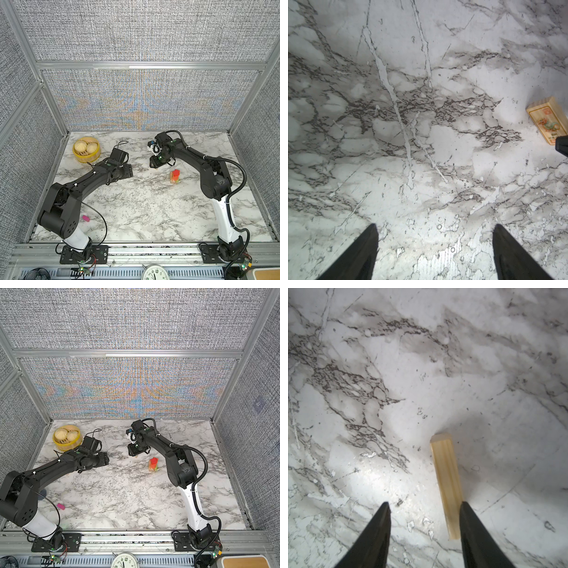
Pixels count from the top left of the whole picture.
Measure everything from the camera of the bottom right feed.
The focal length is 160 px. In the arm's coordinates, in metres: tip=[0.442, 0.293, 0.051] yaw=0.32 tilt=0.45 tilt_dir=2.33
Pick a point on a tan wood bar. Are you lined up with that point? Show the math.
Tan wood bar: pixel (446, 479)
Where the gripper would land: (433, 484)
Offset right in the picture: about 0.013 m
Offset up in the picture: about 0.016 m
Picture right, in the arm's axes = (cos(yaw), sin(yaw)) = (cos(0.32), sin(0.32)) = (0.949, 0.315)
Picture up, in the arm's axes = (-sin(yaw), cos(yaw)) = (-0.315, 0.949)
Move = offset right * picture right + offset up * picture up = 0.013 * (0.949, 0.315) + 0.016 * (-0.315, 0.949) = (0.007, 0.019) m
Target = tip + move = (0.442, 0.293) + (0.007, 0.019) = (0.449, 0.312) m
Distance to move = sqrt(0.007^2 + 0.019^2) = 0.02025 m
Lined up (within 0.02 m)? 0.02025 >= 0.02, so no
